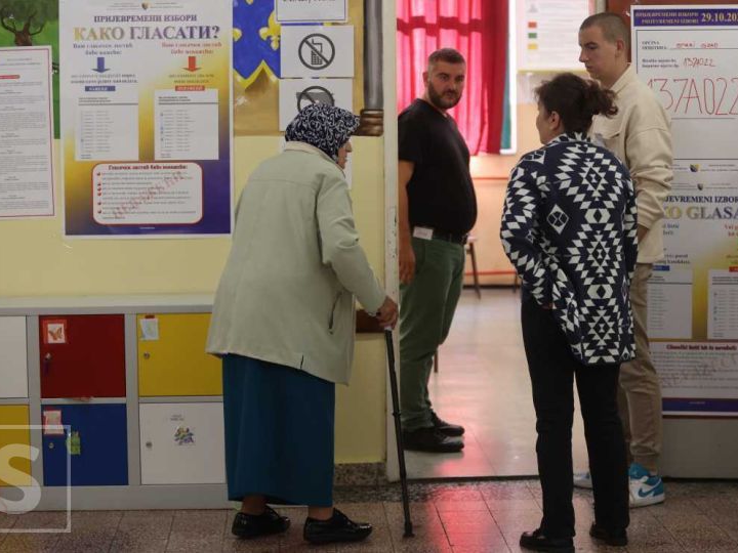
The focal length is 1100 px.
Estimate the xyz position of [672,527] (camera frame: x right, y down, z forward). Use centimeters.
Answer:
(98, 81, 353)

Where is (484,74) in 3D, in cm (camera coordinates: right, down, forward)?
(113, -198, 1079)

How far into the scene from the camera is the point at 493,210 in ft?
35.5

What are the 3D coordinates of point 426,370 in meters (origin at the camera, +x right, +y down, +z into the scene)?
(0.25, 0.40, 4.72)

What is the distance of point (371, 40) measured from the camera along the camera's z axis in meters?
3.95

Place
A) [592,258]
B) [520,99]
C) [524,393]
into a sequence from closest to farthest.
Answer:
1. [592,258]
2. [524,393]
3. [520,99]

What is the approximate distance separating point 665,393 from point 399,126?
1547 millimetres

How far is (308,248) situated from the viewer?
3.26 m

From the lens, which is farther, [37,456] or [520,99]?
[520,99]

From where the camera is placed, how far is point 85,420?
374 cm

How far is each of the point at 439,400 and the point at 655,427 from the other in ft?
6.80

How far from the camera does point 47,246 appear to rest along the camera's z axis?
4017mm

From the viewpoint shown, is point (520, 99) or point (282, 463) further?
point (520, 99)

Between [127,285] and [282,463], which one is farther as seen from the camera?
[127,285]

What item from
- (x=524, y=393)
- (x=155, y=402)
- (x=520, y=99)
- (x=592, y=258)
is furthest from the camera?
(x=520, y=99)

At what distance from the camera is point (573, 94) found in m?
3.15

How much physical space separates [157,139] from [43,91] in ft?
1.45

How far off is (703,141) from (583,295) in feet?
4.08

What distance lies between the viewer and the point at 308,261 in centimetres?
326

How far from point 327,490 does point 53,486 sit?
1020 millimetres

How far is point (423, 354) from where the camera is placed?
4.67 meters

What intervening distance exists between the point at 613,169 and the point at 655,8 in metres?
1.14

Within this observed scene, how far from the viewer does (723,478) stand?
13.5 feet
